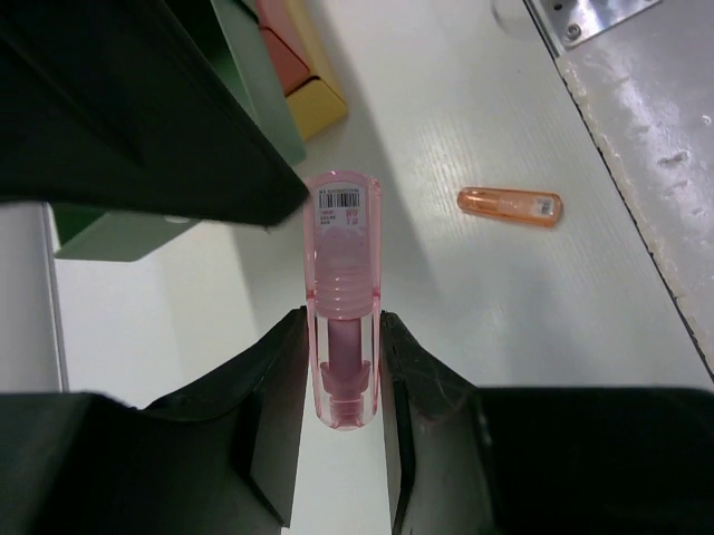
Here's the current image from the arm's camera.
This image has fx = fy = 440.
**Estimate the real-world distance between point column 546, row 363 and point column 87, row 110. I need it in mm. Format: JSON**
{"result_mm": 352}

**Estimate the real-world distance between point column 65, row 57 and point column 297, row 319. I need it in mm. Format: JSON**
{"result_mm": 85}

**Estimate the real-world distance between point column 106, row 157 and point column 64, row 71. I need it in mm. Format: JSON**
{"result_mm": 16}

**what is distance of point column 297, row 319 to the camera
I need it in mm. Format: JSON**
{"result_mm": 134}

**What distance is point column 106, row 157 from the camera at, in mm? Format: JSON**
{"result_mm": 85}

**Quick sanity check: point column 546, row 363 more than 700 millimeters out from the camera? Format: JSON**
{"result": false}

